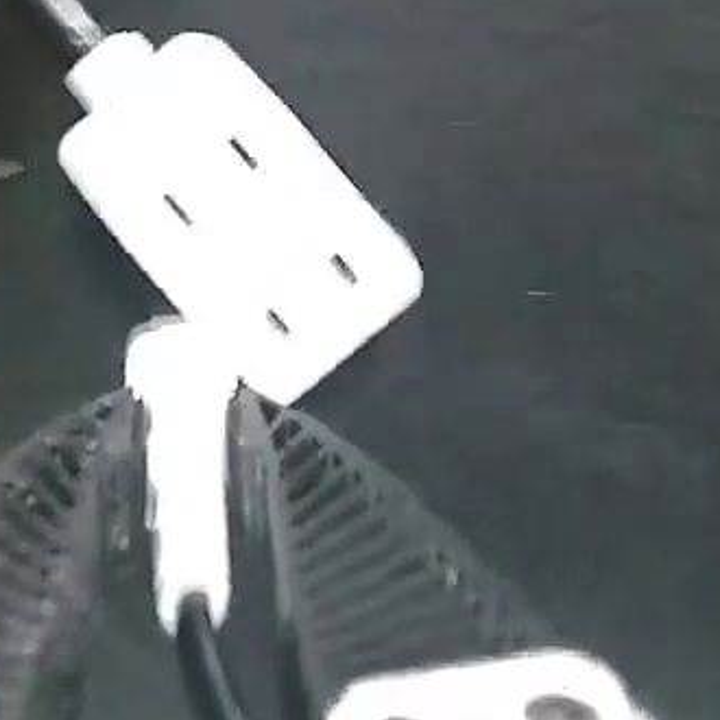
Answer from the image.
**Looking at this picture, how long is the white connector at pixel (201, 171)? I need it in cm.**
5.7

